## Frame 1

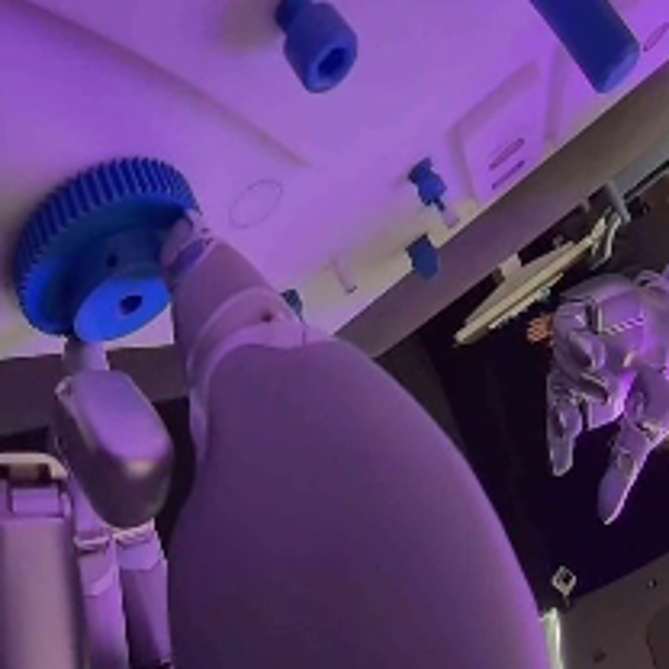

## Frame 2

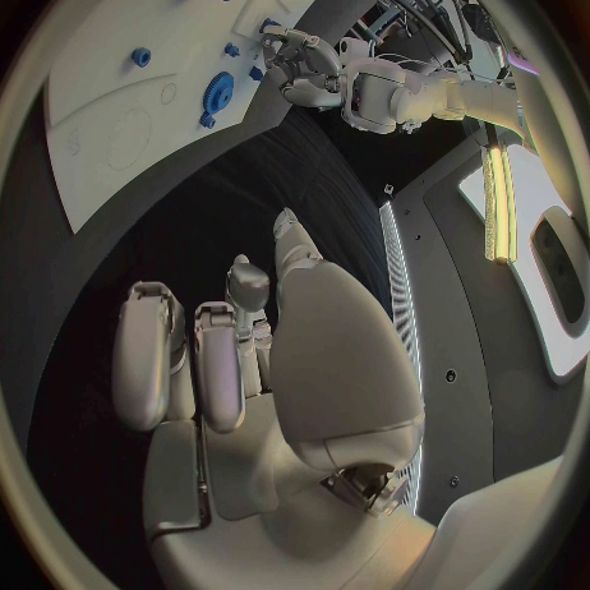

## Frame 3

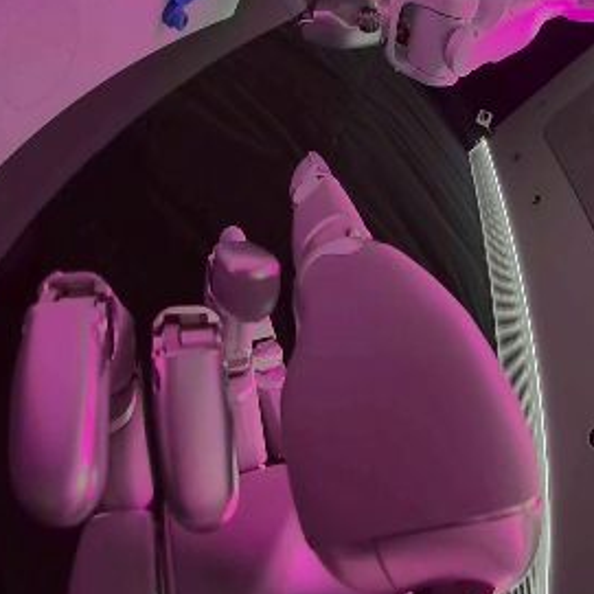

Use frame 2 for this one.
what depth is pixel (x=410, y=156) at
I'd say 2.294 m.
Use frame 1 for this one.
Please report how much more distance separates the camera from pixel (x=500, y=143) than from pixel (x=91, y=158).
0.139 m behind.
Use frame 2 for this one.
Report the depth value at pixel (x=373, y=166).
2.579 m.
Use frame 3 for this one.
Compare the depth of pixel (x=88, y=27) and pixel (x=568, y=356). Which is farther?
Pixel (x=568, y=356) is the farther one.
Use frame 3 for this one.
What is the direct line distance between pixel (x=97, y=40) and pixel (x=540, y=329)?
1.938 m
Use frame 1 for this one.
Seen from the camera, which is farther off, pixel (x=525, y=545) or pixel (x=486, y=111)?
Pixel (x=525, y=545) is more distant.
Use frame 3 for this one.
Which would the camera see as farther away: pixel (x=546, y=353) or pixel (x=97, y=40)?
My answer is pixel (x=546, y=353).
